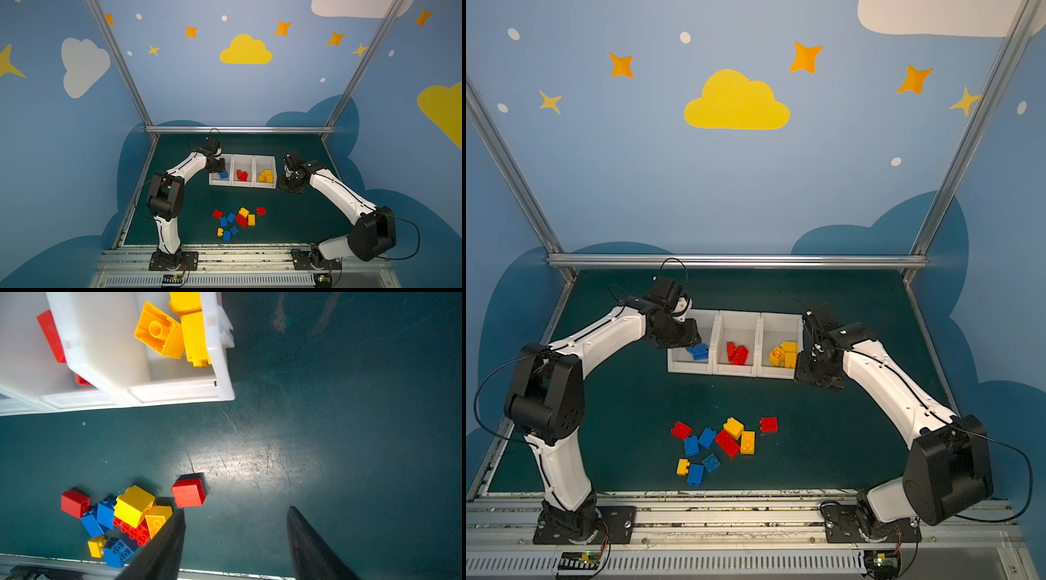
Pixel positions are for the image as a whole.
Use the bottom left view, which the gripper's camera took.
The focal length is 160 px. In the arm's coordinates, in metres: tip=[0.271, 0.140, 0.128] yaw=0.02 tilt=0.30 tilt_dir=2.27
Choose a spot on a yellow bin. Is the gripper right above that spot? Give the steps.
Yellow bin: at (219, 366)
Where the gripper would land: (247, 446)
Gap right in the image ≈ -0.018 m
Gap up in the image ≈ 0.084 m
Image right, in the arm's axes = (cos(yaw), sin(yaw)) = (cos(0.02), sin(0.02)) = (1.000, 0.020)
Image up, in the arm's axes = (-sin(yaw), cos(yaw)) = (-0.020, 1.000)
Move = gap right * image right + gap up * image up = -0.018 * (1.000, 0.020) + 0.084 * (-0.020, 1.000) = (-0.020, 0.084) m
New position = tip + move = (0.271, 0.140) + (-0.020, 0.084) = (0.251, 0.224) m
Distance to move = sqrt((-0.020)^2 + 0.084^2) = 0.086 m
Lined up (within 0.02 m)? 0.086 >= 0.02, so no
